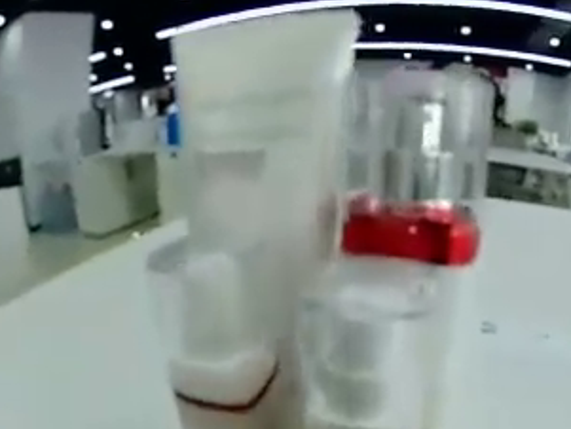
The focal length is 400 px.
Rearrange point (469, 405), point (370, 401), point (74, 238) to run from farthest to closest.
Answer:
point (74, 238) → point (469, 405) → point (370, 401)

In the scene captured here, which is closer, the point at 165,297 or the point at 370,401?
the point at 370,401

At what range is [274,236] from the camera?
113mm

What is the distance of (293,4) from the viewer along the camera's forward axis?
462.3 centimetres

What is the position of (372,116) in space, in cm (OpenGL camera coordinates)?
(2.3, 2.8, -10.7)

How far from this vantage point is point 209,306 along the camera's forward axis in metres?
0.103

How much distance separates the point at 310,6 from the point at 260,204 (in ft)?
16.997

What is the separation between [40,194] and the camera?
351.8 cm

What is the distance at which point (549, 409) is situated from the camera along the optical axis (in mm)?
169

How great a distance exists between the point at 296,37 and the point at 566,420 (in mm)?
228

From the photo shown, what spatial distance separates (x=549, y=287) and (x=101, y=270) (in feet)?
1.652

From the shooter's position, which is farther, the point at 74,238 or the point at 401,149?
the point at 74,238

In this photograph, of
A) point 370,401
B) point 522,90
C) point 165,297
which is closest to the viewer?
point 370,401

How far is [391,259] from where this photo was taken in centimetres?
9.6

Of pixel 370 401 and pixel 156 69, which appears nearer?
pixel 370 401

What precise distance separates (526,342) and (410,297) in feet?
0.747

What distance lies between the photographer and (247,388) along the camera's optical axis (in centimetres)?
9.8

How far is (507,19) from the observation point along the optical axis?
4272 millimetres

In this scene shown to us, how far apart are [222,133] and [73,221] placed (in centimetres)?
407.2

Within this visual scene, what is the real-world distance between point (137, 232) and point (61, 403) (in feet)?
10.771

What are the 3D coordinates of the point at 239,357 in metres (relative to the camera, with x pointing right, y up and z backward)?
(-0.013, -0.037, -0.101)

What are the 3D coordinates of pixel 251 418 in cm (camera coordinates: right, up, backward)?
(-1.1, -5.4, -9.8)

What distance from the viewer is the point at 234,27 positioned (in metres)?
0.114
